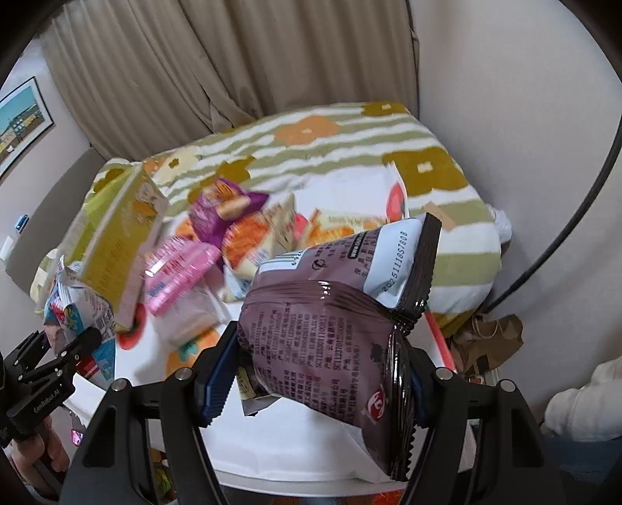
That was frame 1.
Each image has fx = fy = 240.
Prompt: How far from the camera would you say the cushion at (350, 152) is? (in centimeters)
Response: The cushion at (350, 152) sits about 74.6 cm away.

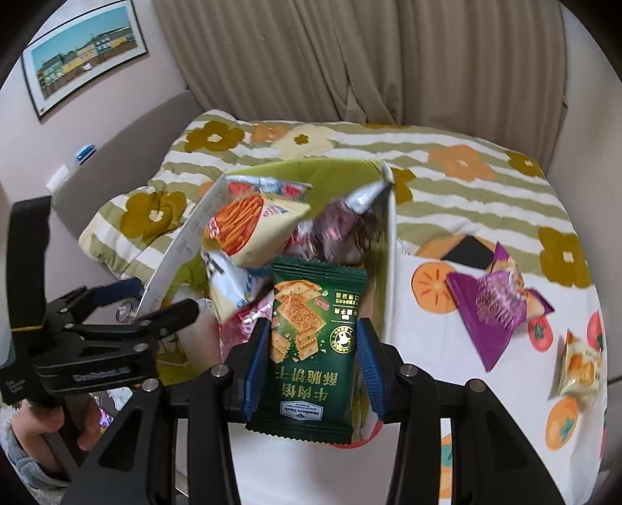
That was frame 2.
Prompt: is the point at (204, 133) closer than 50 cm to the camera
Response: no

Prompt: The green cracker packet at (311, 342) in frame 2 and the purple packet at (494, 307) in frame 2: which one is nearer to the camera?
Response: The green cracker packet, by the look of it.

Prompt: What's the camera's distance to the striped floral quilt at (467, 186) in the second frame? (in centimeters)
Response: 66.6 cm from the camera.

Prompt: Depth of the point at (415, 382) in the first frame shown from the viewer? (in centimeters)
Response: It's roughly 7.3 cm from the lens.

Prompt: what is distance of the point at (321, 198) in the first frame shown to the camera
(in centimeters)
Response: That's 36.1 cm.

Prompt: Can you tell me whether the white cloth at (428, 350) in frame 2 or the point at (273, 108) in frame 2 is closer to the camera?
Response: The closer one is the white cloth at (428, 350) in frame 2.

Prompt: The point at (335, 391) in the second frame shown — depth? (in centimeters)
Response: 9.9 cm, roughly.

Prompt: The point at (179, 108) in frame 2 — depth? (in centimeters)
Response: Its depth is about 101.8 cm.

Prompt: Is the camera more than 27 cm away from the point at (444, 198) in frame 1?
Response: yes

